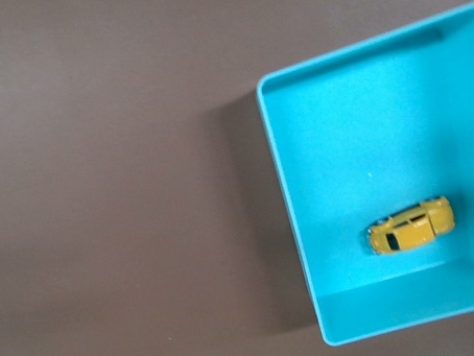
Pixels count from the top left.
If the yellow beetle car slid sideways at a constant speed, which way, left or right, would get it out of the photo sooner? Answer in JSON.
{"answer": "right"}

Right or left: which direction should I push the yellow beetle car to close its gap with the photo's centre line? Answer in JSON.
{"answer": "left"}

